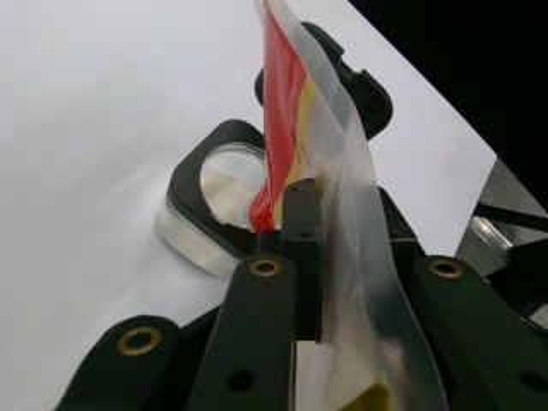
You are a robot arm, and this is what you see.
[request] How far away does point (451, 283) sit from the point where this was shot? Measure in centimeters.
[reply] Point (451, 283) sits about 6.8 cm away.
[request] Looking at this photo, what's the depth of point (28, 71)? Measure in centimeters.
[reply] It's about 28.0 cm away.
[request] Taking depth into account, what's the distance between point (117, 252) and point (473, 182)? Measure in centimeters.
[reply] That's roughly 40.0 cm.
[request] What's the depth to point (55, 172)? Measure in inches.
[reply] Estimated at 10.4 in.
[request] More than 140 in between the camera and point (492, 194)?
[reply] no
